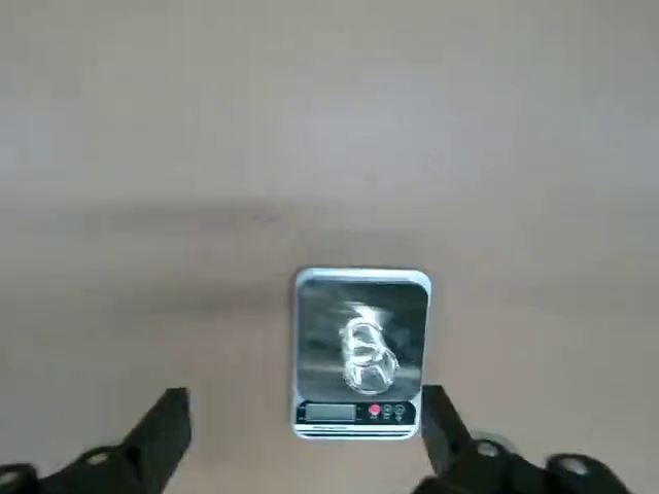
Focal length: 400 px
is pixel (41, 261) more distant from the lens than pixel (542, 453)
True or false?
false
distance from camera to pixel (465, 247)?
~0.444 m
depth of pixel (234, 203)
~0.423 m
How far does the camera sit from pixel (552, 292)?
~0.460 m
How far is it from pixel (552, 292) over to pixel (542, 453)?
~0.210 m
